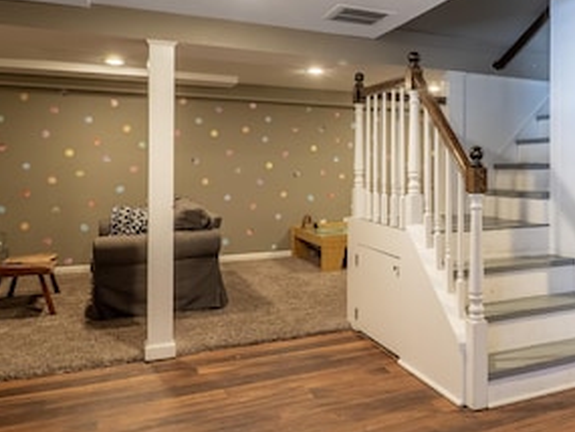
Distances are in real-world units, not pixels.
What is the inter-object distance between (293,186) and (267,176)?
1.23 feet

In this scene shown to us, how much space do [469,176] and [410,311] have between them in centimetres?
95

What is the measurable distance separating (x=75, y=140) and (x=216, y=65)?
196cm

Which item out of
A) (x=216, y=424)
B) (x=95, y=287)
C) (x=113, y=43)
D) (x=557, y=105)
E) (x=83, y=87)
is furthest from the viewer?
(x=83, y=87)

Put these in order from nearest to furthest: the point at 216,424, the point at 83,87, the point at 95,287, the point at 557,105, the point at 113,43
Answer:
1. the point at 216,424
2. the point at 557,105
3. the point at 113,43
4. the point at 95,287
5. the point at 83,87

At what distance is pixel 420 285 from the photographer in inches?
116

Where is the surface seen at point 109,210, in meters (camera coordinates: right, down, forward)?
(-1.94, -0.08, 7.13)

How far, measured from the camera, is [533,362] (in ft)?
8.47

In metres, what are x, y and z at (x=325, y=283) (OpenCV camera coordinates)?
(0.43, 0.67, 5.69)

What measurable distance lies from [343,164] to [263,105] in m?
1.33

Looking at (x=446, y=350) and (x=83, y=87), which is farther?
(x=83, y=87)

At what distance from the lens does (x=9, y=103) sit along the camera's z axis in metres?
6.81

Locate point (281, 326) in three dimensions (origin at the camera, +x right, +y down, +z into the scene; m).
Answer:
(0.00, 0.79, 4.18)

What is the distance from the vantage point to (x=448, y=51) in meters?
4.13

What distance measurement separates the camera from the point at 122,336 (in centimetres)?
422

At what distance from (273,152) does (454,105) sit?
3.68m

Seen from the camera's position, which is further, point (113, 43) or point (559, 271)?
point (113, 43)

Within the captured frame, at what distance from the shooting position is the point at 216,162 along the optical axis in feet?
24.1

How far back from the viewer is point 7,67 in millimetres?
6067

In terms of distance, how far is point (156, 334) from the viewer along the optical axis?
369 cm

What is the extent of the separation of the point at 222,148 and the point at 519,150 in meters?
4.17

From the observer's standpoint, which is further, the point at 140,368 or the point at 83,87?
the point at 83,87

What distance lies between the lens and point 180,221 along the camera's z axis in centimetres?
500
